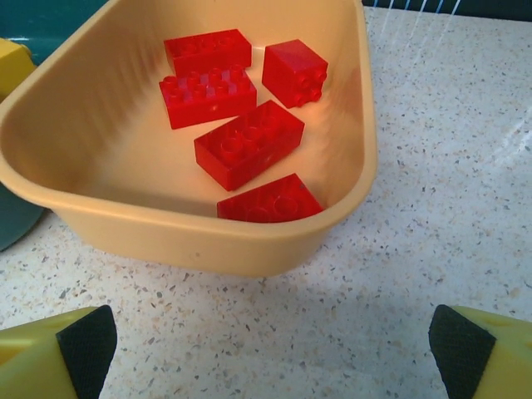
How much is the width of the red lego near x=294, y=72? I need it in millimetres. Return JSON.
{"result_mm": 51}
